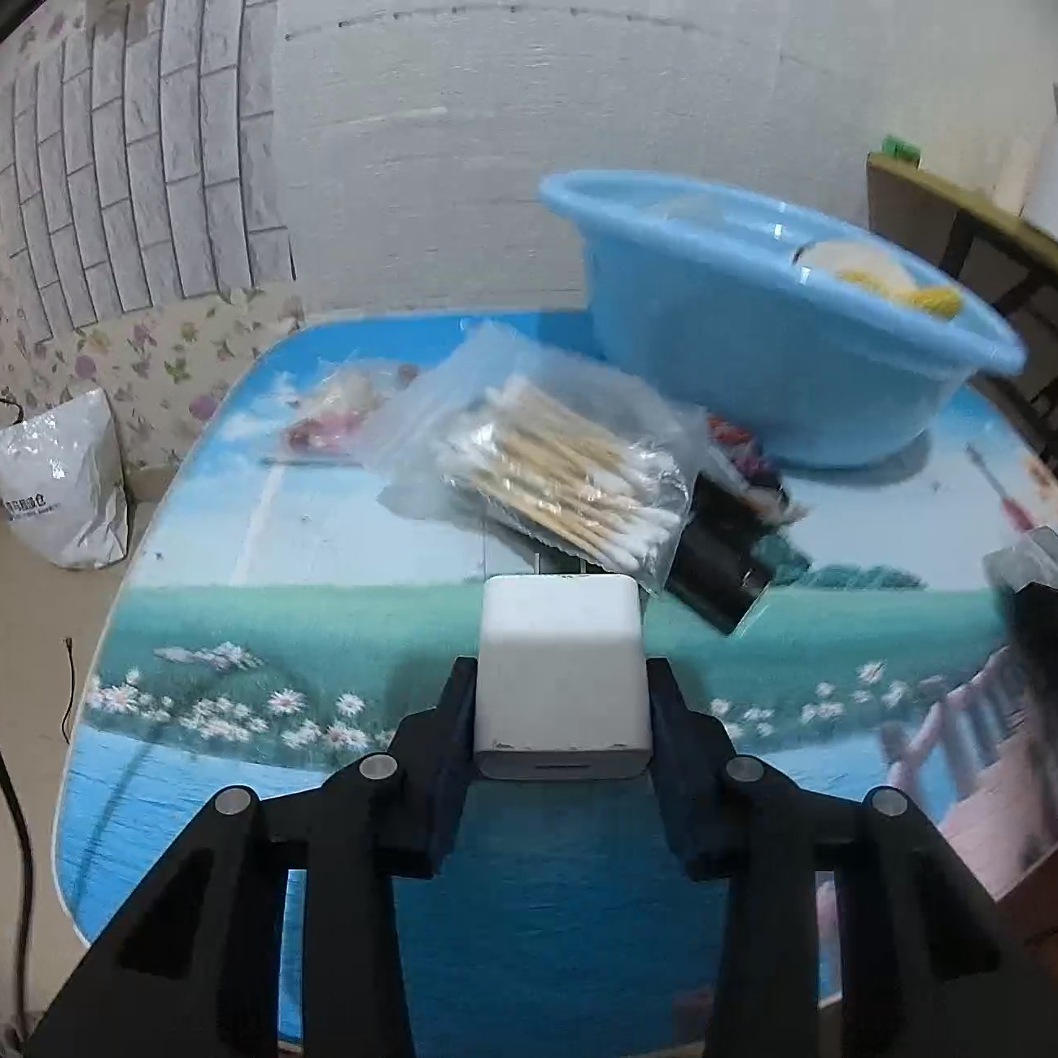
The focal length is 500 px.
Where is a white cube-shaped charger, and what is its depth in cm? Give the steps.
Pixel: (561, 667)
Endpoints: (477, 679), (645, 675)
Size in pixels = sqrt((645 - 477)**2 + (679 - 675)**2) = 168 px
Real size ~ 3.7 cm
Distance = focal length * real size / size in pixels = 500 * 3.7 / 168 = 11.0 cm
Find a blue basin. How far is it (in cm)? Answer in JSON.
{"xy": [759, 342], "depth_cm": 15.4}
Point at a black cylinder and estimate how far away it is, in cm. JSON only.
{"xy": [719, 570], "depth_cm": 14.0}
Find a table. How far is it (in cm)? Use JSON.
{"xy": [393, 586], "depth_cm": 15.4}
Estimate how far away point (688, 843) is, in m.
0.066
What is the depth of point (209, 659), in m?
0.129
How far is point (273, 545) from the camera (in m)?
0.161
